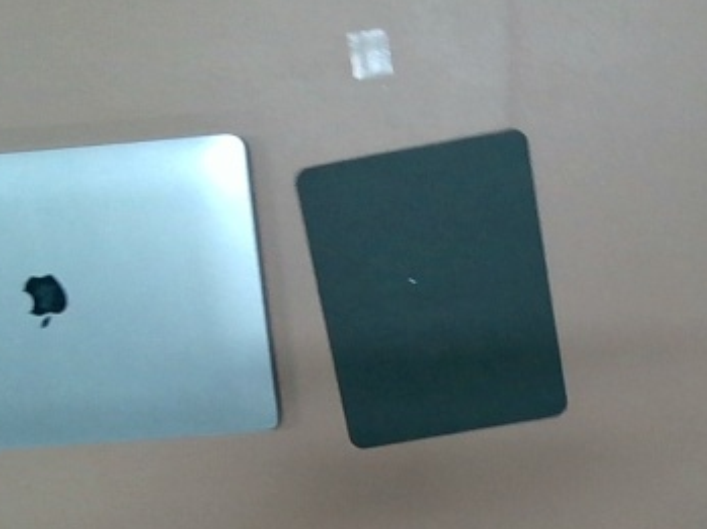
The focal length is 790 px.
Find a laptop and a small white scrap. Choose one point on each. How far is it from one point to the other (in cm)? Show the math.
Laptop: pixel (39, 296), depth ≈ 55.3 cm
Small white scrap: pixel (367, 47), depth ≈ 52.5 cm
Gap in the image plane ≈ 28.7 cm
Depth gap = 55.3 - 52.5 = 2.8 cm
Distance = √(gap in the image plane² + depth gap²) = √(28.7² + 2.8²) = 28.8 cm
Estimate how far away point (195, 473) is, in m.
0.593
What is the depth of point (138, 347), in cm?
56.1
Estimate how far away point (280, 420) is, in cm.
58.2
